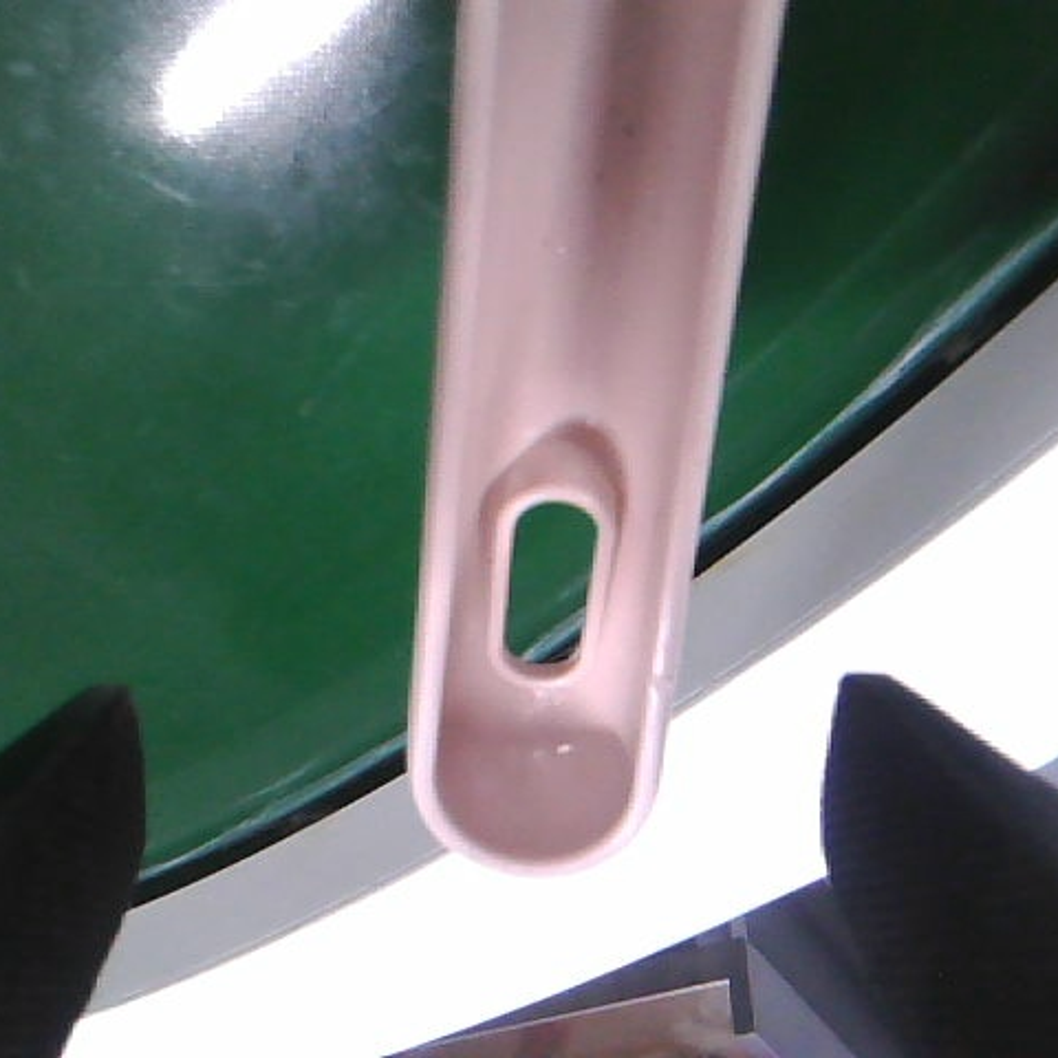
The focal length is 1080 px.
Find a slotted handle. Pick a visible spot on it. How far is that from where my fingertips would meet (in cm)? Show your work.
Where the fingertips would meet: at (488, 755), depth ≈ 12.0 cm
Slotted handle: at (611, 115), depth ≈ 13.6 cm
Forward = object depth − fingertip depth = 13.6 − 12.0 = 1.6 cm
Right of the fingertips ≈ 1.5 cm
Down from the fingertips ≈ -7.7 cm
Total distance = √(forward² + right² + down²) = √(1.6² + 1.5² + (-7.7)²) = 8.0 cm
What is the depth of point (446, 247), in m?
0.195
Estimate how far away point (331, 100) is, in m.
0.181
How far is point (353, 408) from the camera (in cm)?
22.0
